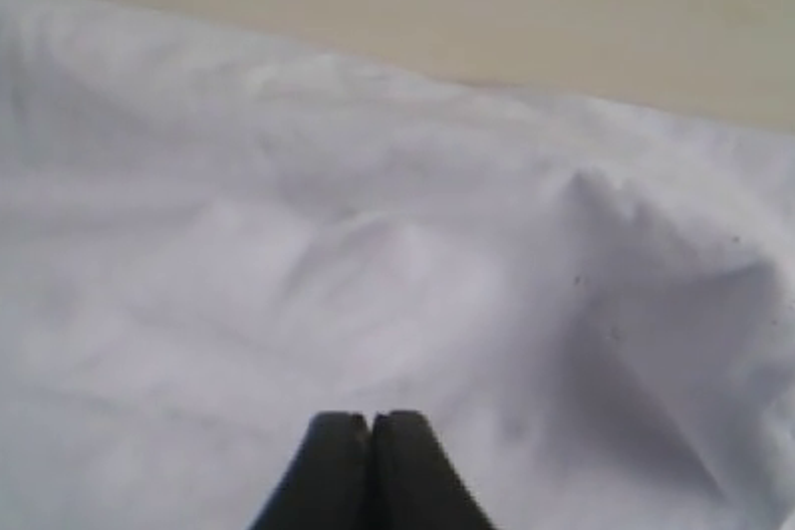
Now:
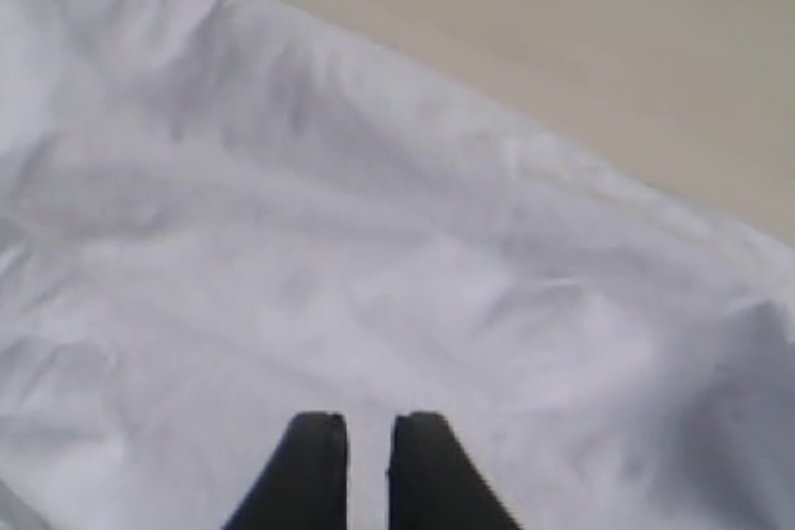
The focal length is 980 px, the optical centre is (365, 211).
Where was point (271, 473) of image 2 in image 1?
on the gripper
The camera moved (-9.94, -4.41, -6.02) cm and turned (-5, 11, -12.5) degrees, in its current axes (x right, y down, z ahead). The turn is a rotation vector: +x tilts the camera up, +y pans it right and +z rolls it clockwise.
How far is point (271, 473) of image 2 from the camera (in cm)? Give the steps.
Match in image 1: it moves with the camera, so can't triangulate
Estimated depth ≈ 9.9 cm
